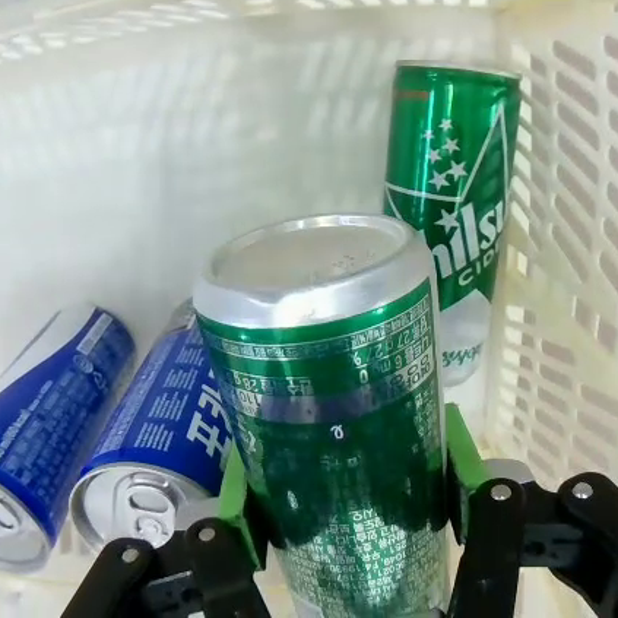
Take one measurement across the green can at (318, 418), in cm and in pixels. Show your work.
Physical span ≈ 4.7 cm
Edges: (228, 424), (443, 411)
Span in the image = √((443 − 228)² + (424 − 411)²) = 215 px
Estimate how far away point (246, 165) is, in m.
0.235
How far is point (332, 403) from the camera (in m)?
0.097
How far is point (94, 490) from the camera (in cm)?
13.5
